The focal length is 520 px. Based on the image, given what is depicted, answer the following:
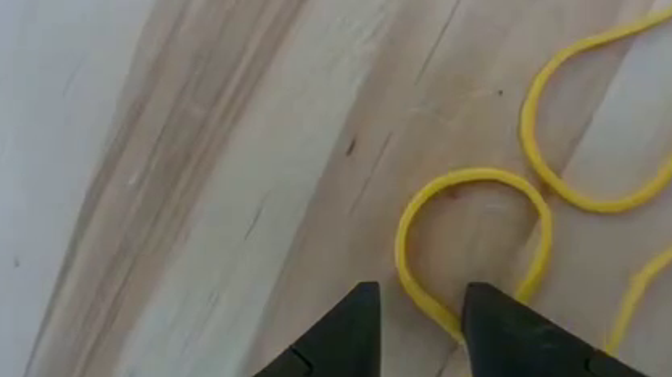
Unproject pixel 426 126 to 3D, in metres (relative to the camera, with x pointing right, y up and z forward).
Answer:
(0.017, 0.012, 0.098)

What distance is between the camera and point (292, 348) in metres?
0.075

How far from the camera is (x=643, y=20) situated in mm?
90

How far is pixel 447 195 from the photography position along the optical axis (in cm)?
10.0

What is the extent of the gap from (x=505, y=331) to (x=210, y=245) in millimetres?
60

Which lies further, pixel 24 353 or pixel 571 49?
pixel 24 353

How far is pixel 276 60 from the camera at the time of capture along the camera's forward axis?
3.94 inches

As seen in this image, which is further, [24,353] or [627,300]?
[24,353]

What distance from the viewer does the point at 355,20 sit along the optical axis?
9.7 cm

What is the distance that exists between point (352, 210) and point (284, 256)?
17 mm

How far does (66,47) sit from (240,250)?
0.051m

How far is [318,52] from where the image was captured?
9.9cm

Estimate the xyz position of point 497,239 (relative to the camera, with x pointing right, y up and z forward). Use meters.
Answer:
(0.032, -0.010, 0.100)

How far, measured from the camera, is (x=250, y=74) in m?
0.101

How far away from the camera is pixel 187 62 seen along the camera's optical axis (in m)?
0.102

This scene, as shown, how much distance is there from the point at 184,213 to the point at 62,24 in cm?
4.2
